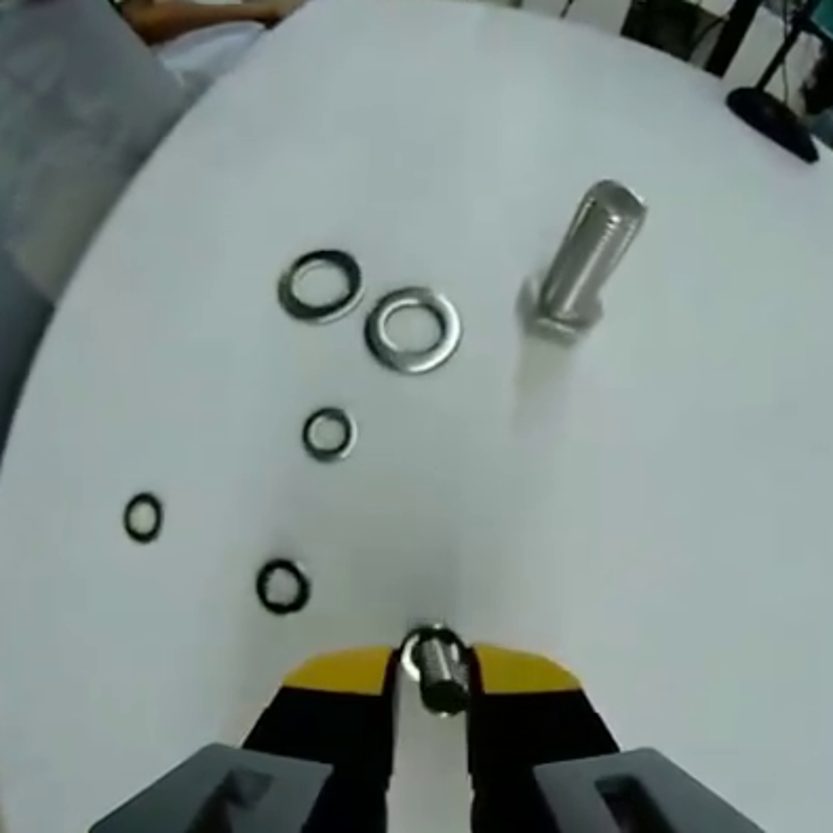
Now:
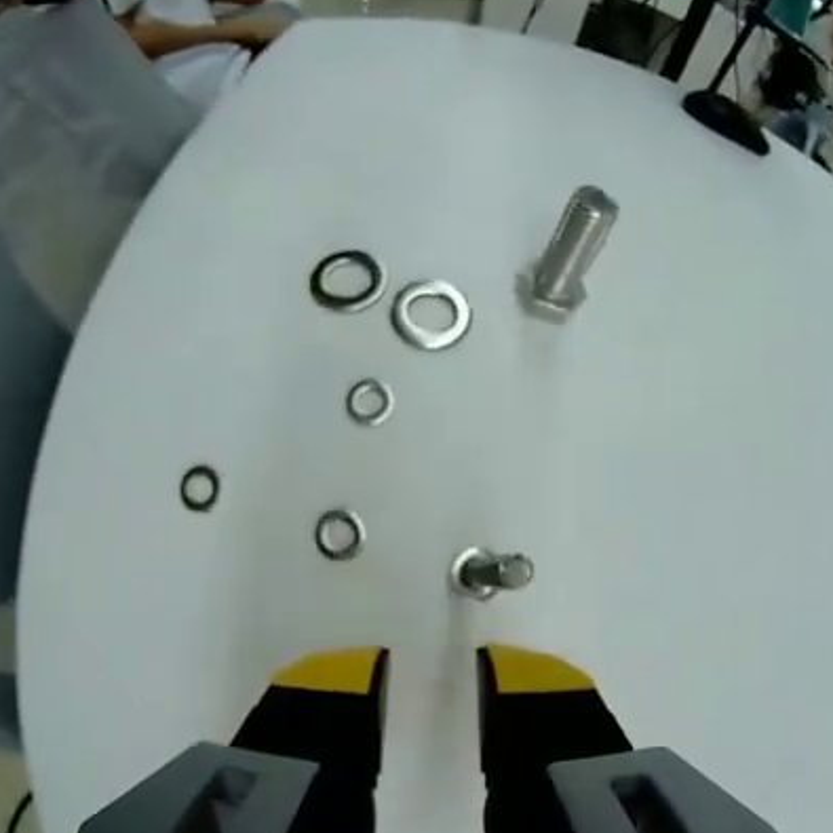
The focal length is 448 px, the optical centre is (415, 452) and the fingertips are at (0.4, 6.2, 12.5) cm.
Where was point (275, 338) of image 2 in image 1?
[236, 353]
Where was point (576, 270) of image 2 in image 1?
[591, 284]
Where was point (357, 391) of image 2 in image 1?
[316, 420]
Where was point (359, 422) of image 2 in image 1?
[316, 457]
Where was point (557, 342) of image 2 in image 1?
[564, 368]
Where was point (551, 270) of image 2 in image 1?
[561, 283]
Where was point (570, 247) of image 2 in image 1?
[585, 257]
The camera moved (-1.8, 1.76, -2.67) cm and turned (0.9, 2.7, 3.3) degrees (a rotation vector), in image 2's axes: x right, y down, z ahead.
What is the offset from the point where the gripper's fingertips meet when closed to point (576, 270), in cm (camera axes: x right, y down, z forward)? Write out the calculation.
In image 1: (591, 284)
Lens distortion: too large to triangulate
Estimated depth ≈ 16.6 cm
Right of the camera ≈ 6.7 cm
Down from the camera ≈ -7.5 cm
Offset = (right, down, depth) − fingertips = (6.7, -7.5, 16.6) − (0.4, 6.2, 12.5) = (6.3, -13.7, 4.1) cm
Between the fingers? no
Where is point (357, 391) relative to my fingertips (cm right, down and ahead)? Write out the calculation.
In image 1: (316, 420)
Lens distortion: small
Corrected for the turn = (316, 420) rotated by (-0.9, -2.7, -3.3) degrees = (292, 433)
Parallax in x = 292 − 357 = -65 px
Pixels from centre = 292 − 415 = -123 px
Depth = (focal length × move right − pixels from centre × move ahead) ÷ parallax = (448 × (-1.8) − (-123) × (-2.67)) ÷ (-65) = (-806.4 − 328.41) ÷ (-65) = -1134.81 ÷ (-65) = 17.5 cm
Right of the camera = (x − centre x) × depth ÷ focal length = (357 − 415) × 17.5 ÷ 448 = -2.3 cm
Down from the camera = (y − centre y) × depth ÷ focal length = (391 − 452) × 17.5 ÷ 448 = -2.4 cm
Offset = (right, down, depth) − fingertips = (-2.3, -2.4, 17.5) − (0.4, 6.2, 12.5) = (-2.7, -8.6, 5.0) cm
Between the fingers? no
